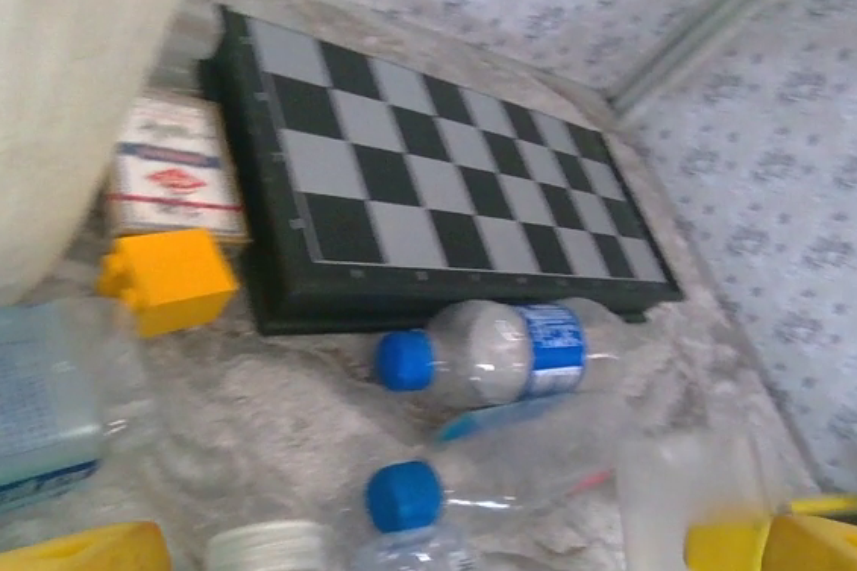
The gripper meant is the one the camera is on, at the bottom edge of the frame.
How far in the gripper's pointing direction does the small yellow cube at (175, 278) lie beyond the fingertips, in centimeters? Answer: Something like 15.6 cm.
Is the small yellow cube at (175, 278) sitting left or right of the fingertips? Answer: Easy: left.
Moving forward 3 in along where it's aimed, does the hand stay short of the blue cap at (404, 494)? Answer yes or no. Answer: yes
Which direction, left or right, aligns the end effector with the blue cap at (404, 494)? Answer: Left, no doubt.
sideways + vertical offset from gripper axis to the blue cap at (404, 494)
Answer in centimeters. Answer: You'd move 2.3 cm to the left and 9.7 cm down.
